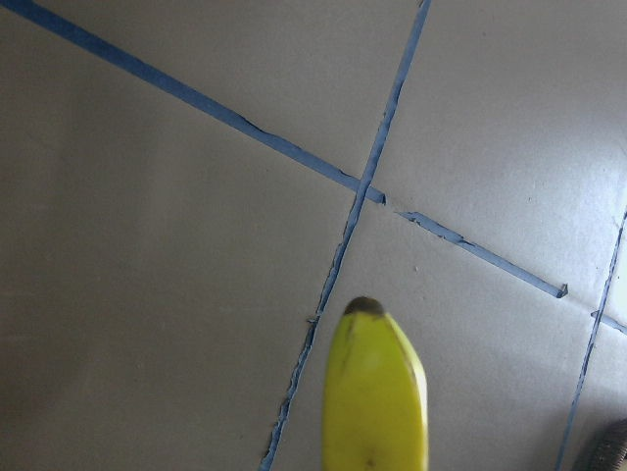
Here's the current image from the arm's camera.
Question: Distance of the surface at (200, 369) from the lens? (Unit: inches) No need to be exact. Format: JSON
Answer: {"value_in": 12}

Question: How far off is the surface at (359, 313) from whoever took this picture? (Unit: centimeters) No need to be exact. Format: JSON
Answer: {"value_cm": 15}

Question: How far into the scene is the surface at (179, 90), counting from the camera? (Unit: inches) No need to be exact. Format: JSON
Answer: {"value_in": 11}

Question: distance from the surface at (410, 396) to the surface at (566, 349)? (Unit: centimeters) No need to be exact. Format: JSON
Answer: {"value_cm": 49}

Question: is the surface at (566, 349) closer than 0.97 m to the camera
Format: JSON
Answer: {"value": true}

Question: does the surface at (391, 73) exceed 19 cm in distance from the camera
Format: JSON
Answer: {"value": true}

